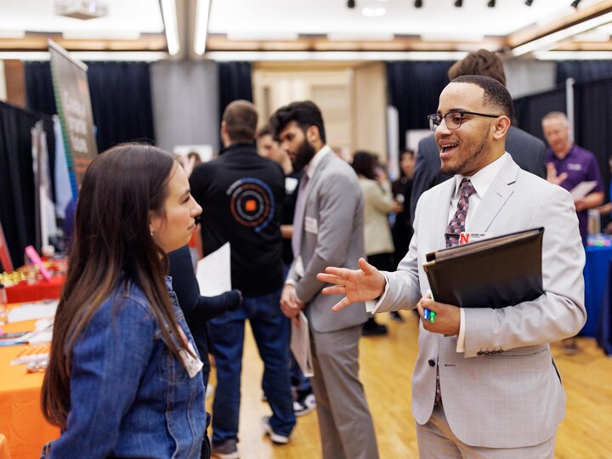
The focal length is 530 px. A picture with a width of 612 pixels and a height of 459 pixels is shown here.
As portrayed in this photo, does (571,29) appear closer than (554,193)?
No

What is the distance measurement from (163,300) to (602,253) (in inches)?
164

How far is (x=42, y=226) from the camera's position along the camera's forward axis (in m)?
5.04

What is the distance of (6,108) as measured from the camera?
16.0ft

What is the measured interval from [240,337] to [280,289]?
1.16 feet

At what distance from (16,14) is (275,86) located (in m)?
4.18

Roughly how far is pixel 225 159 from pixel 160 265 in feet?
5.81

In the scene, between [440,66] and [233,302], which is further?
[440,66]

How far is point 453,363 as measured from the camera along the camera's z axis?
133 cm

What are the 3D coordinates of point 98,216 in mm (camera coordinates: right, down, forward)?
(-408, -26, 1050)

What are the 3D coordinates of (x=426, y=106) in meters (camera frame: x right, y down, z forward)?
(2.04, -2.09, 9.08)

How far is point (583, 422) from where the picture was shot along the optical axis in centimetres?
299

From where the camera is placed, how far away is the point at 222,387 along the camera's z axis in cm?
279

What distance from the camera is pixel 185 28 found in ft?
21.5

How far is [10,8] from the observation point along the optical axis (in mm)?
6379

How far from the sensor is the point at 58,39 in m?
7.19

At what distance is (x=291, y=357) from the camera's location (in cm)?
369

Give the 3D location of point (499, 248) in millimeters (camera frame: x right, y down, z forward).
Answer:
(397, 39, 1098)

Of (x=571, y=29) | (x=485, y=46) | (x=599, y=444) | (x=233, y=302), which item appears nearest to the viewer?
(x=233, y=302)

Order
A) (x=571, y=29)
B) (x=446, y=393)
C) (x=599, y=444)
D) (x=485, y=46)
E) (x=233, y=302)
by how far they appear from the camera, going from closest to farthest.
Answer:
(x=446, y=393), (x=233, y=302), (x=599, y=444), (x=571, y=29), (x=485, y=46)

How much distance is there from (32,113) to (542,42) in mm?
6836

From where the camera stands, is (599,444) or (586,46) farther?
(586,46)

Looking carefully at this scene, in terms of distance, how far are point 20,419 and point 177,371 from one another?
0.89m
